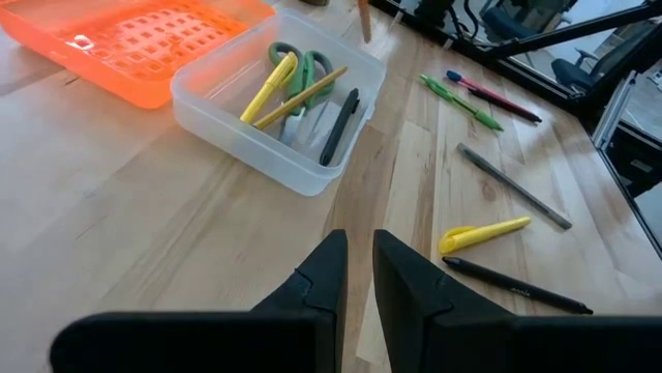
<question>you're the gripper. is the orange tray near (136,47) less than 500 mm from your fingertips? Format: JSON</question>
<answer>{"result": true}</answer>
